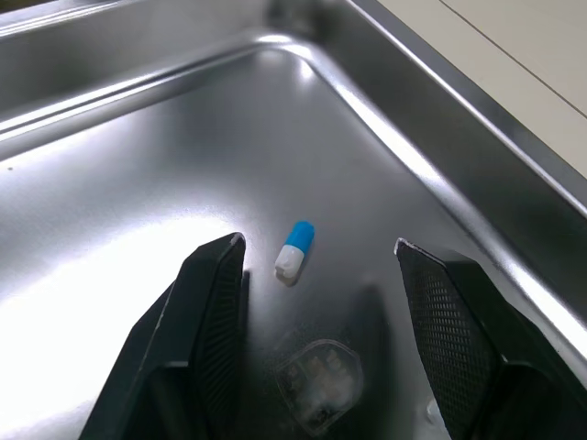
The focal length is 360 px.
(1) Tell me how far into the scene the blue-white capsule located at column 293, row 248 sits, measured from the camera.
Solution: 11.1 cm
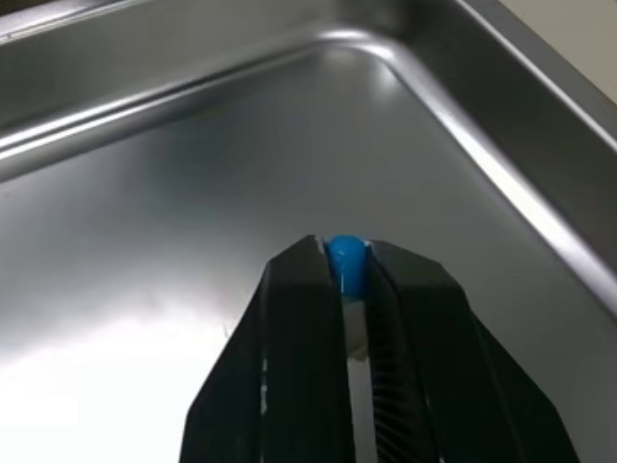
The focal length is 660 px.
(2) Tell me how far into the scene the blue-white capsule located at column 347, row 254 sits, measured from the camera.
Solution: 9.9 cm
